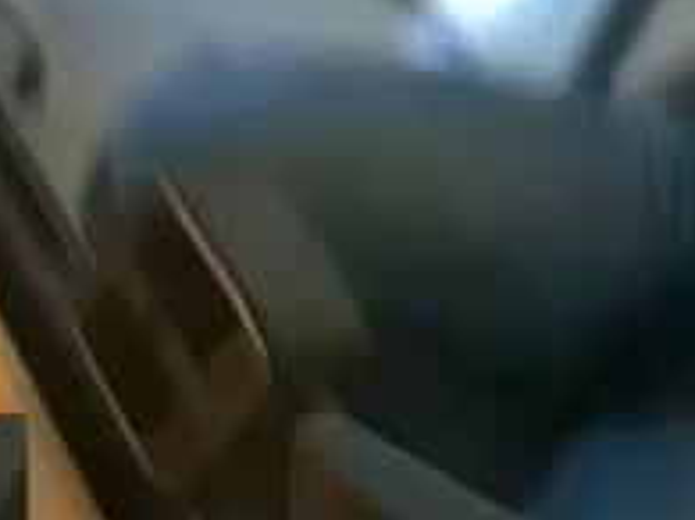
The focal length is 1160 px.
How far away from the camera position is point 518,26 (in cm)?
244.9

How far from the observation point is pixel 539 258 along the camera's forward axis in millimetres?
762

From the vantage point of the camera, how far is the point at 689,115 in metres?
0.833

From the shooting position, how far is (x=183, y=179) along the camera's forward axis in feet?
0.692

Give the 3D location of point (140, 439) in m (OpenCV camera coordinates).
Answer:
(-0.039, 0.034, 0.217)

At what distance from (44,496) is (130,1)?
1.725m

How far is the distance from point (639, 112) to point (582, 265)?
131 millimetres

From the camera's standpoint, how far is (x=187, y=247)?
0.672 ft

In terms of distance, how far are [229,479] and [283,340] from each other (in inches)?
1.18

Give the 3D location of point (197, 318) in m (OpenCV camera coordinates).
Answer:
(-0.027, 0.010, 0.204)

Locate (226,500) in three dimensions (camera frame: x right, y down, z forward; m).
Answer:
(-0.023, 0.044, 0.212)

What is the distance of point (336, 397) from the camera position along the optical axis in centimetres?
20.8

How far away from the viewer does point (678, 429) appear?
73.0cm

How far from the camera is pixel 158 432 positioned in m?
0.213

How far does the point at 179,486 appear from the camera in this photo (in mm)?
212
